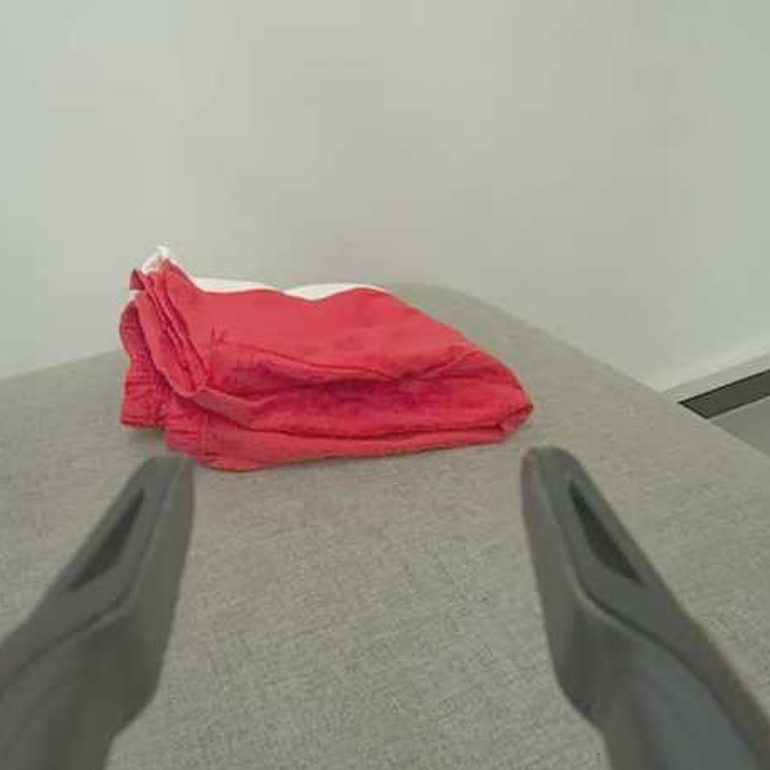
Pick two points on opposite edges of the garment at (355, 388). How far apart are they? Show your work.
Physical span: about 19.4 cm
Endpoints: (125, 348), (525, 418)
Span in pixels = sqrt((525 - 125)^2 + (418 - 348)^2) = 406 px
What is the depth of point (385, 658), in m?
0.26
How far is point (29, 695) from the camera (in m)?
0.07
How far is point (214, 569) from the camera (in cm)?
29.5
